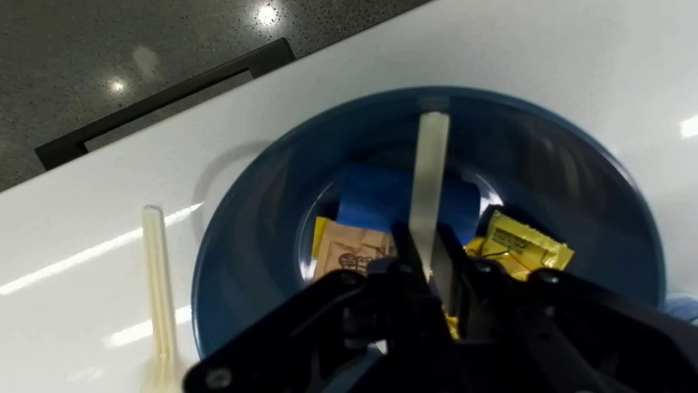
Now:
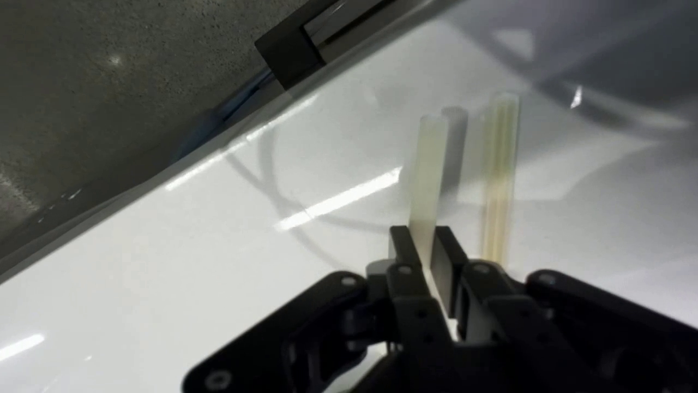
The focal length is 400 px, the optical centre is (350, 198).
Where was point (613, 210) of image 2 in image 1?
hidden
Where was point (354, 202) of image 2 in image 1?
[50, 283]
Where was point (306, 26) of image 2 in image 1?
[86, 142]
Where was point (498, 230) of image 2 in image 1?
[167, 313]
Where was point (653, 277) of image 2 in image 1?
hidden
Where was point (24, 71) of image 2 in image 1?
out of view
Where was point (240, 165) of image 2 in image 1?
out of view
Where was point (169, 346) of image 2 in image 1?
out of view
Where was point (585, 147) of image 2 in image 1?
hidden
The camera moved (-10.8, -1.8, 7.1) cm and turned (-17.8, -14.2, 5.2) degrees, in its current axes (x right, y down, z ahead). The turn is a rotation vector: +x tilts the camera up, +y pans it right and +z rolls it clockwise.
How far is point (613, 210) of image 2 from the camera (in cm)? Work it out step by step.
In image 1: hidden, so can't triangulate
Depth ≈ 16.9 cm
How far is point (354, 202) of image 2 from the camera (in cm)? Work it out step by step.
In image 1: (50, 283)
Lens distortion: small
Corrected for the turn = (50, 283) rotated by (17.8, 14.2, -5.2) degrees = (190, 173)
Disparity in x = 190 − 354 = -164 px
Pixels from centre = 190 − 350 = -160 px
Depth = (focal length × move right − pixels from centre × move ahead) ÷ disparity = (400 × (-10.8) − (-160) × 7.1) ÷ (-164) = (-4320 − (-1136)) ÷ (-164) = -3184 ÷ (-164) = 19.4 cm
